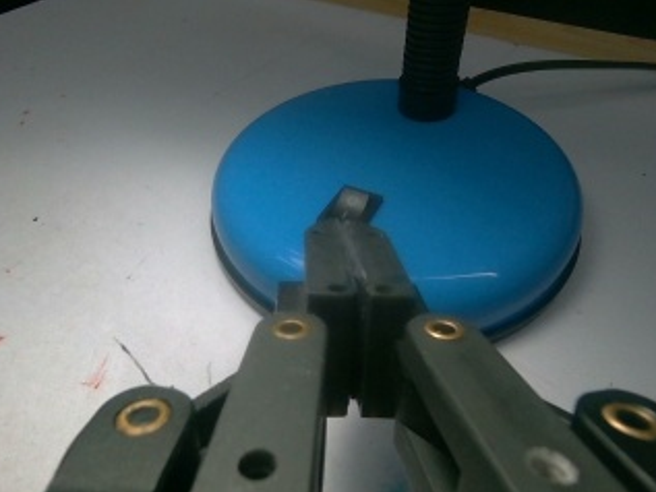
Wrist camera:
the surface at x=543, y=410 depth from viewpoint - 2 inches
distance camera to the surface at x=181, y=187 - 8 inches
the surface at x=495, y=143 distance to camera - 7 inches
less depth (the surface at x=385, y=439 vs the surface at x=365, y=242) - the surface at x=365, y=242
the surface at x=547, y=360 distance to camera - 6 inches
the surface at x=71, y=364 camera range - 6 inches
